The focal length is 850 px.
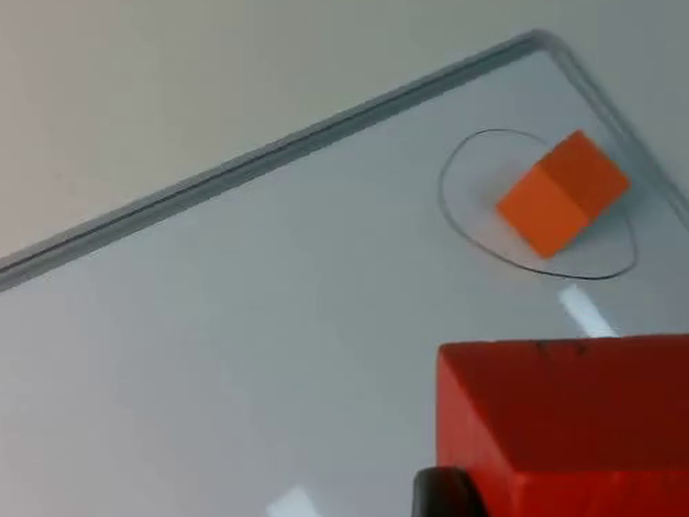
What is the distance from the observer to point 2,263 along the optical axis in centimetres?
44.8

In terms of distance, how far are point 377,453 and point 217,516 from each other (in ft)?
0.307

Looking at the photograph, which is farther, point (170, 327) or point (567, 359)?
point (170, 327)

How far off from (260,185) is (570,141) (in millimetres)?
196

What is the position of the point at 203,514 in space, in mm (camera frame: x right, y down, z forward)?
(-70, 127, 419)

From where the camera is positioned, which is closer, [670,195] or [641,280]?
[641,280]

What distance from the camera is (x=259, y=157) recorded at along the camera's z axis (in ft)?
1.739

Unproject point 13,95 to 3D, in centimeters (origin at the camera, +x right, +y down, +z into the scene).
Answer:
(-19.3, -9.5, 50.4)

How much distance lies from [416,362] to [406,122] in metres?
0.174

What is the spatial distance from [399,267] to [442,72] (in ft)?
0.543

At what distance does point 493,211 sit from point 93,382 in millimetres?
280

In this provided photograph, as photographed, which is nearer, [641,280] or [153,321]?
[153,321]

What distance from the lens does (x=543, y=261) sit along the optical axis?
0.561m

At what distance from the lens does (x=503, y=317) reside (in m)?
0.531

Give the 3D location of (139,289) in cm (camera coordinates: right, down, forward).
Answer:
(-11.2, 1.7, 46.5)

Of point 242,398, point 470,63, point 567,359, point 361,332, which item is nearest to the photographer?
point 567,359

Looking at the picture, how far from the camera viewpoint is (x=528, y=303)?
54.2 centimetres

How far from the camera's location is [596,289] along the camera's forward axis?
565 mm

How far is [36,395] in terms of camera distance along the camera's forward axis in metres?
0.422

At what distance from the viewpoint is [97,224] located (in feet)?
1.553

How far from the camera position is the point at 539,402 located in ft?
0.394

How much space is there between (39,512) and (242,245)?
18.1 cm

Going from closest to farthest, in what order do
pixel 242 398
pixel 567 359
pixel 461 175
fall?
pixel 567 359 → pixel 242 398 → pixel 461 175
